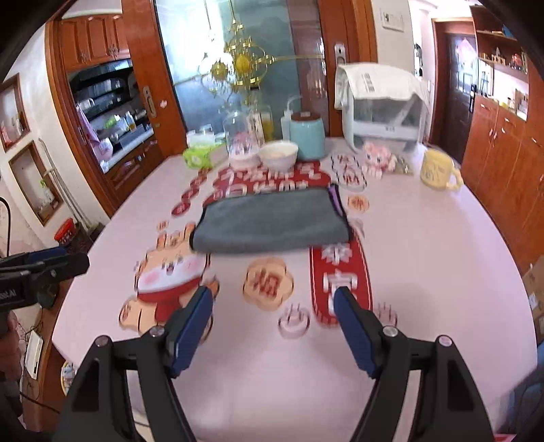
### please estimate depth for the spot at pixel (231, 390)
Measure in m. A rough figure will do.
The spot at pixel (231, 390) appears at a camera distance of 0.21m.

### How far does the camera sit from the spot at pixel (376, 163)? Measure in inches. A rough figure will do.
Seen from the camera, the spot at pixel (376, 163) lies at a depth of 19in.

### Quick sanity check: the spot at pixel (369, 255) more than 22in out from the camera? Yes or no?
no

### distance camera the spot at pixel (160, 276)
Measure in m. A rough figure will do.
The z-distance from the camera to the spot at pixel (160, 276) is 0.36m.

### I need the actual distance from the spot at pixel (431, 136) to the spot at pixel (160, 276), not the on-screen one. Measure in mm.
Measured in 3D, the distance from the spot at pixel (431, 136) to the spot at pixel (160, 276) is 3634mm.

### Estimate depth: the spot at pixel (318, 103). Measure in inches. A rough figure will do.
The camera sees the spot at pixel (318, 103) at a depth of 26in.

